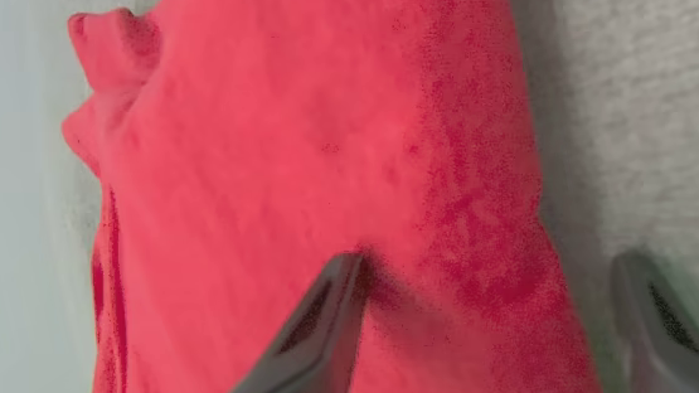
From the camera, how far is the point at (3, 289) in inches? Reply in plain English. Looks like 31.8 inches.
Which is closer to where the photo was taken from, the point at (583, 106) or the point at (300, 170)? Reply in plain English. The point at (583, 106), it seems.
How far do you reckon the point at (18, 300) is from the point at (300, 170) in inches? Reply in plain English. Looks like 31.1 inches.
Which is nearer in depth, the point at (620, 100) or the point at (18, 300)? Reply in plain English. the point at (620, 100)
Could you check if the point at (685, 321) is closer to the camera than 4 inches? yes
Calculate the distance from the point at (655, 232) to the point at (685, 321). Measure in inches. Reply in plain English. I get 0.6 inches.
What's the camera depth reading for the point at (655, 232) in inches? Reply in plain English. 3.4 inches from the camera.
